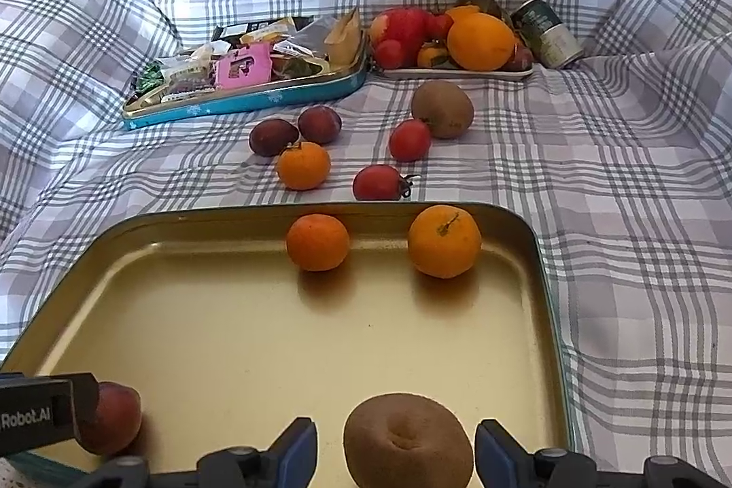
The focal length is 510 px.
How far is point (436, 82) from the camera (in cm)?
42.7
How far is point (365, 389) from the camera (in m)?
0.265
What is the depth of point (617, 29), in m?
0.508
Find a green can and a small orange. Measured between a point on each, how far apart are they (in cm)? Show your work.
Green can: pixel (542, 29), depth ≈ 55.4 cm
Small orange: pixel (444, 234), depth ≈ 29.6 cm
Difference in the image plane ≈ 33.9 cm
Depth difference = 55.4 - 29.6 = 25.8 cm
Total distance = sqrt(difference in the image plane^2 + depth difference^2) = sqrt(33.9^2 + 25.8^2) = 42.6 cm
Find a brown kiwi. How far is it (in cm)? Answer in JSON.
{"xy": [406, 446], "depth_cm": 18.0}
